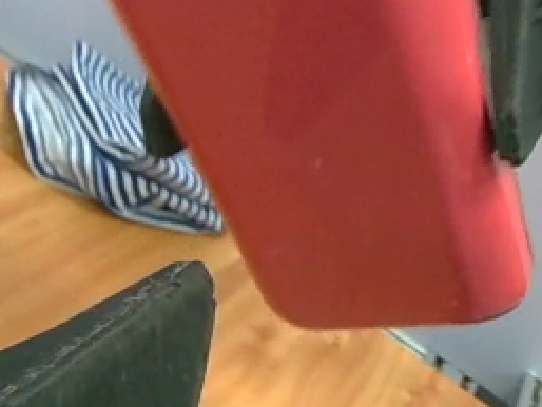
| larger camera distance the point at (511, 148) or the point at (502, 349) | The point at (502, 349) |
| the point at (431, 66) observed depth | 14.2cm |
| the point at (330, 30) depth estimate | 14.2cm |
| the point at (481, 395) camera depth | 73.2cm |
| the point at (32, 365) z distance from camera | 10.4cm |
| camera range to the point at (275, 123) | 15.8cm |
